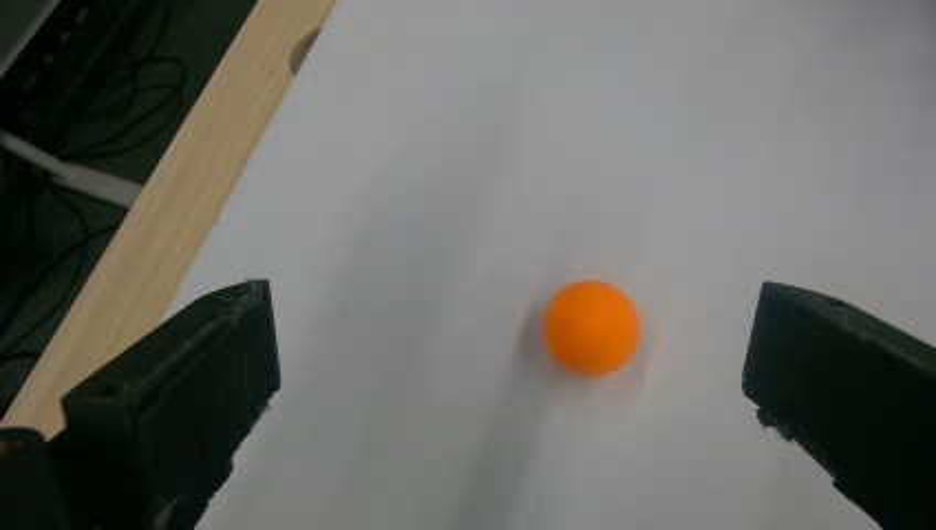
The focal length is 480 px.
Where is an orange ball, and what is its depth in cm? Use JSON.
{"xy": [590, 319], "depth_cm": 19.3}
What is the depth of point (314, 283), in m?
0.274
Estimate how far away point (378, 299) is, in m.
0.261
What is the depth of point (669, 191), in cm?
24.3
